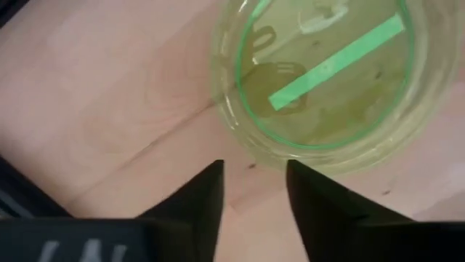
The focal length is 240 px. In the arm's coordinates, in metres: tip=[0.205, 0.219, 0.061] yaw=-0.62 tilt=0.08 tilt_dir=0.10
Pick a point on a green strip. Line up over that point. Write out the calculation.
Green strip: pixel (336, 62)
Going straight down, the gripper lands at: (243, 135)
Error right in the image ≈ 0.060 m
Error up in the image ≈ 0.050 m
Image right, in the arm's axes = (cos(yaw), sin(yaw)) = (cos(-0.62), sin(-0.62)) = (0.814, -0.581)
Image up, in the arm's axes = (-sin(yaw), cos(yaw)) = (0.581, 0.814)
Move = error right · image right + error up · image up = 0.060 · (0.814, -0.581) + 0.050 · (0.581, 0.814) = (0.078, 0.006) m
Goal = tip + move = (0.205, 0.219) + (0.078, 0.006) = (0.283, 0.225) m
Length of the move = √(0.078² + 0.006²) = 0.078 m
Already lined up (within 0.02 m)? 0.078 ≥ 0.02, so no
